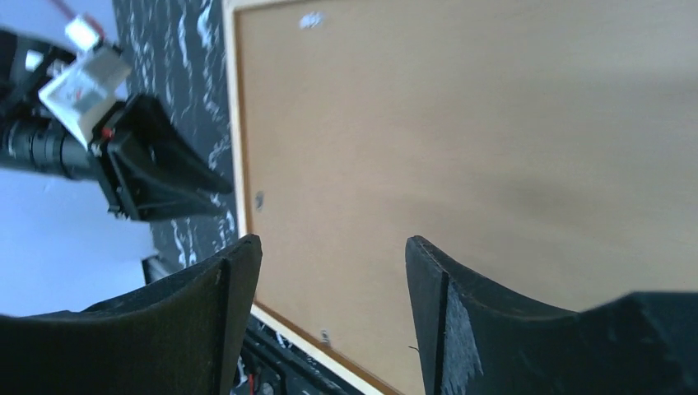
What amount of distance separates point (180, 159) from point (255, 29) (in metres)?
0.143

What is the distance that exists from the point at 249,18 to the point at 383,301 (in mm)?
278

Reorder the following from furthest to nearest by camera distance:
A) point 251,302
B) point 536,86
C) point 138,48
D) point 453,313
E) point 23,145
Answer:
1. point 138,48
2. point 23,145
3. point 536,86
4. point 251,302
5. point 453,313

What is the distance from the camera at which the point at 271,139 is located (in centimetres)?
34.0

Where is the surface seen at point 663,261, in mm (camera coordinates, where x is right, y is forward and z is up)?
(149, 168, -29)

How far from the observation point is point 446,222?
237 mm

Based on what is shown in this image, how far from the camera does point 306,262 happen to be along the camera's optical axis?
1.117 ft

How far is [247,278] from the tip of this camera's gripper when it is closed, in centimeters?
3.7

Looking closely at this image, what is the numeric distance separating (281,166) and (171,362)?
0.273 m

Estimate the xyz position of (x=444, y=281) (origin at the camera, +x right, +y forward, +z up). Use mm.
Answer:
(25, 92, -21)

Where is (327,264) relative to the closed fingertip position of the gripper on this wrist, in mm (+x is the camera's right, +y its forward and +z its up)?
(-12, 171, -39)

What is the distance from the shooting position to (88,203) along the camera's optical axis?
0.591 m

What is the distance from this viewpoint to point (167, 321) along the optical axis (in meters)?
0.072

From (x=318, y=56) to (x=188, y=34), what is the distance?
0.218 metres

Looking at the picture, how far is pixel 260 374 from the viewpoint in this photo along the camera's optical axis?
484 mm

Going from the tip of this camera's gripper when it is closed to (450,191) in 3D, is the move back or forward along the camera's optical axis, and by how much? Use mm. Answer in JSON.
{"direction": "forward", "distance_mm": 81}

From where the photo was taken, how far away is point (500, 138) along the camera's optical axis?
20.1cm

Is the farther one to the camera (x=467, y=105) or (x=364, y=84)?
(x=364, y=84)

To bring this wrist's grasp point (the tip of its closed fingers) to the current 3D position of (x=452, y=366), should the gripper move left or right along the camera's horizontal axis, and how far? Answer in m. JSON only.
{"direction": "right", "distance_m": 0.032}

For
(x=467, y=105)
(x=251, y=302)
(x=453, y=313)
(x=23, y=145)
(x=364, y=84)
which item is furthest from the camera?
(x=23, y=145)

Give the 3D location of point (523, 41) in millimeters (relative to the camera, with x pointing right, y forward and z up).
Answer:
(89, 182, 82)

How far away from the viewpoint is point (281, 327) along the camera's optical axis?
1.260 feet

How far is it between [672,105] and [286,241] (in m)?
0.297

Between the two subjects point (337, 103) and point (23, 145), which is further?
point (23, 145)

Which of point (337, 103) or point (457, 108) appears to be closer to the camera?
point (457, 108)

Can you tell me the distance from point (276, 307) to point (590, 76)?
0.347 meters

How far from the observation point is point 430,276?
10.4cm
